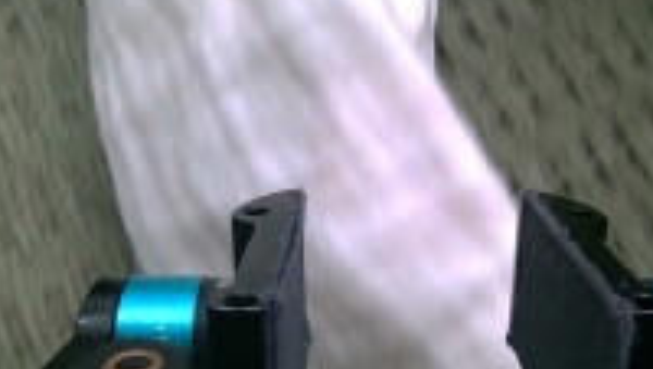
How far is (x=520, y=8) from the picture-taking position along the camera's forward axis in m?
0.182

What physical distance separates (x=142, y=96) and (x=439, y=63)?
74 mm

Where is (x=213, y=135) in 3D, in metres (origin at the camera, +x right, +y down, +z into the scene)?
(-0.026, -0.011, 0.166)

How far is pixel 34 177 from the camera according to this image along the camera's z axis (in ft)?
0.575

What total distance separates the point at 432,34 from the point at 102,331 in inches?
4.83

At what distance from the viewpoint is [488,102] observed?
0.177 metres

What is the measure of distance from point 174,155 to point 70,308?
4.4 cm

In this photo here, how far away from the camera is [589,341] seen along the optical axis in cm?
7.9

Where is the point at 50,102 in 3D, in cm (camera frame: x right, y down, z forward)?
(-6.9, -2.0, 18.0)

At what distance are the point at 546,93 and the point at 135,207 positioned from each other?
4.11 inches

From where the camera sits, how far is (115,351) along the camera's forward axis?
0.073m

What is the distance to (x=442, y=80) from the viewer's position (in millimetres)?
179

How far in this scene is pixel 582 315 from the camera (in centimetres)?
8.1

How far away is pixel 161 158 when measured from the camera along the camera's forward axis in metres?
0.169

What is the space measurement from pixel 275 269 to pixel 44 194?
0.113 m

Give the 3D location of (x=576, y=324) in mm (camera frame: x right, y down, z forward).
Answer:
(30, 17, 83)

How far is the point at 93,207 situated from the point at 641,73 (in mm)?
140

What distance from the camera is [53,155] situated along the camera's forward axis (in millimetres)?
176
